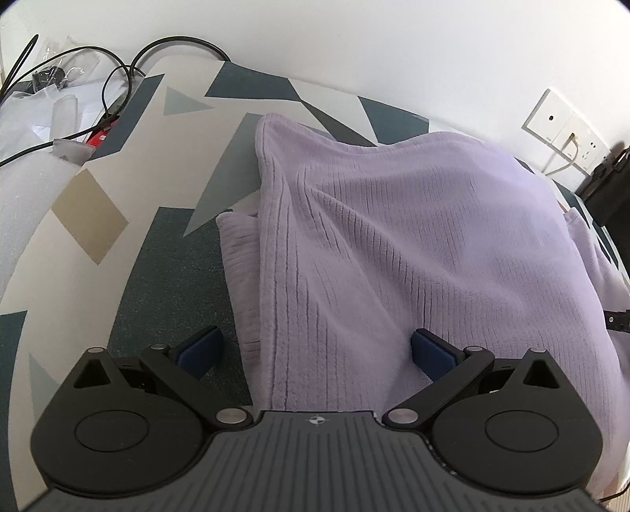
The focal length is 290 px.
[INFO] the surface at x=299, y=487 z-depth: 0.04m
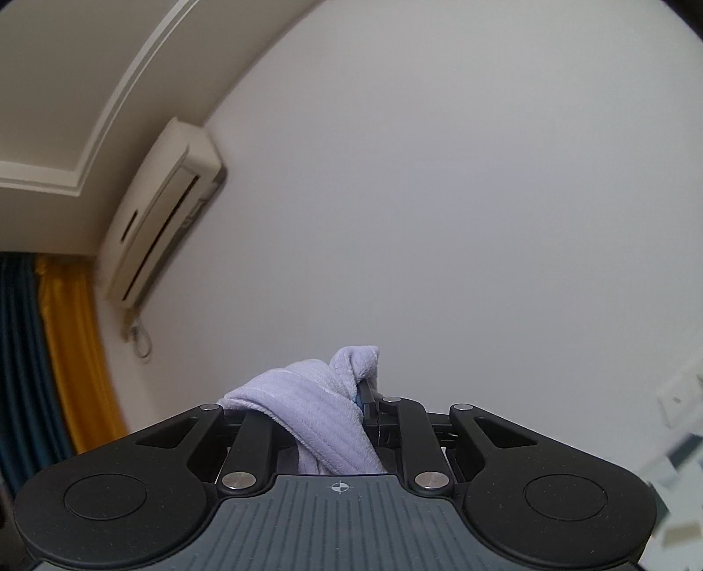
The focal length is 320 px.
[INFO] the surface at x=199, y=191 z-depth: 1.05m
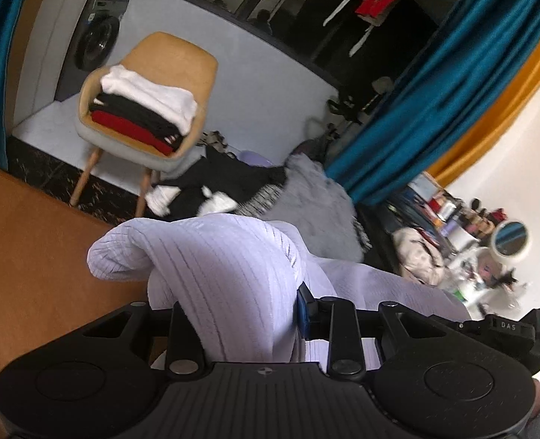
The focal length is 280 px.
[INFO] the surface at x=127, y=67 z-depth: 1.04m
